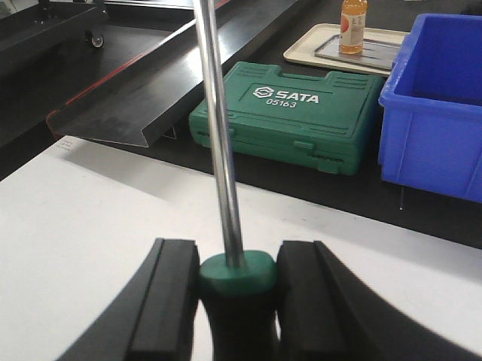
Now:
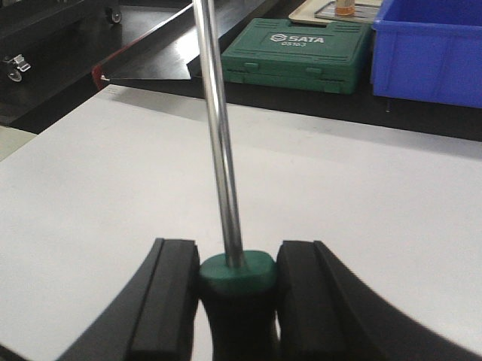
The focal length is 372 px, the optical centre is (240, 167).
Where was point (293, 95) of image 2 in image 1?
[278, 169]
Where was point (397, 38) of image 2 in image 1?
[414, 118]
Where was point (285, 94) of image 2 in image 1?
[268, 167]
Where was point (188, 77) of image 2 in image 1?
[145, 143]
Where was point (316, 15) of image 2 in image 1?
[316, 53]
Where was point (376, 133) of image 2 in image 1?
[384, 235]
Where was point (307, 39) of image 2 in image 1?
[299, 96]
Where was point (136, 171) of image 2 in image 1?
[64, 279]
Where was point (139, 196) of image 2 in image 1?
[58, 324]
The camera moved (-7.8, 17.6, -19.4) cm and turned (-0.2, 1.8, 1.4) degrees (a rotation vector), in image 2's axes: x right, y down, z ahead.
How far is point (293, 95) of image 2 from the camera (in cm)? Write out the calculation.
In image 1: (278, 169)
Lens distortion: small
Corrected for the turn = (278, 169) rotated by (0.2, -1.8, -1.4) degrees = (266, 167)
Shift in y = 167 − 95 = 72 px
Pixels from centre = 167 − 167 = 0 px
Depth = (focal length × move down − pixels from centre × move ahead) ÷ shift = (372 × 17.6 − 0 × (-19.4)) ÷ 72 = (6547.2 − 0) ÷ 72 = 6547.2 ÷ 72 = 90.9 cm
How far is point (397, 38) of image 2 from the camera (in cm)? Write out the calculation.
In image 1: (414, 118)
Lens distortion: small
Corrected for the turn = (414, 118) rotated by (0.2, -1.8, -1.4) degrees = (399, 113)
Shift in y = 113 − 38 = 75 px
Pixels from centre = 113 − 167 = -54 px
Depth = (focal length × move down − pixels from centre × move ahead) ÷ shift = (372 × 17.6 − (-54) × (-19.4)) ÷ 75 = (6547.2 − 1047.6) ÷ 75 = 5499.6 ÷ 75 = 73.3 cm
